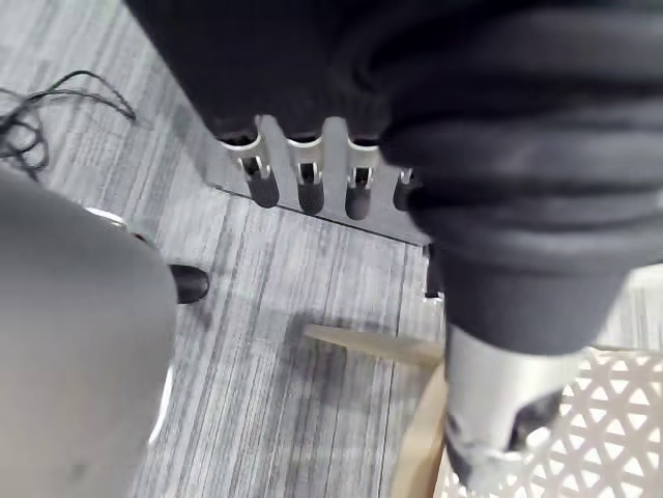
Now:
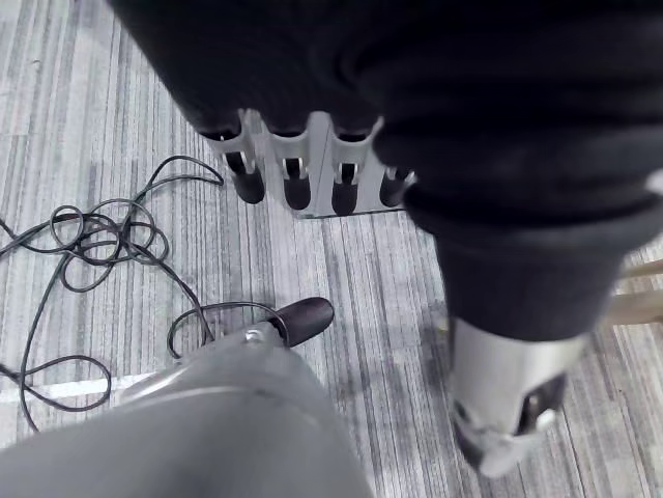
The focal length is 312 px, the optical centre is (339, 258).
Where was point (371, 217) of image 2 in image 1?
[282, 211]
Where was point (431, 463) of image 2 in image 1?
[248, 453]
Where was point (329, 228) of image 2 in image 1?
[236, 206]
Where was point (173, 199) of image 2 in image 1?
[74, 115]
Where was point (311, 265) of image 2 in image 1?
[202, 235]
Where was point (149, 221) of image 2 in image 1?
[37, 127]
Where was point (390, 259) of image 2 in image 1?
[283, 256]
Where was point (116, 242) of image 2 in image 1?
out of view
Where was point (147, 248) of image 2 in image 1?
[23, 153]
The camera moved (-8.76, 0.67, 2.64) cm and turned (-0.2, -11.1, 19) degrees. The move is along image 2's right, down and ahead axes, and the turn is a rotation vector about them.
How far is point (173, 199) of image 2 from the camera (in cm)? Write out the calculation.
Same point in image 1: (74, 115)
Lens distortion: small
Without the rotation = (74, 115) rotated by (0.2, 11.1, -19) degrees = (137, 206)
Disparity in x = 137 − 173 = -36 px
Pixels from centre = 137 − 339 = -202 px
Depth = (focal length × move right − pixels from centre × move ahead) ÷ disparity = (312 × (-8.76) − (-202) × 2.64) ÷ (-36) = (-2733.12 − (-533.28)) ÷ (-36) = -2199.84 ÷ (-36) = 61.1 cm
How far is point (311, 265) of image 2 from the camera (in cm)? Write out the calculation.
Same point in image 1: (202, 235)
Lens distortion: small
Without the rotation = (202, 235) rotated by (0.2, 11.1, -19) degrees = (268, 269)
Disparity in x = 268 − 311 = -43 px
Pixels from centre = 268 − 339 = -71 px
Depth = (focal length × move right − pixels from centre × move ahead) ÷ disparity = (312 × (-8.76) − (-71) × 2.64) ÷ (-43) = (-2733.12 − (-187.44)) ÷ (-43) = -2545.68 ÷ (-43) = 59.2 cm
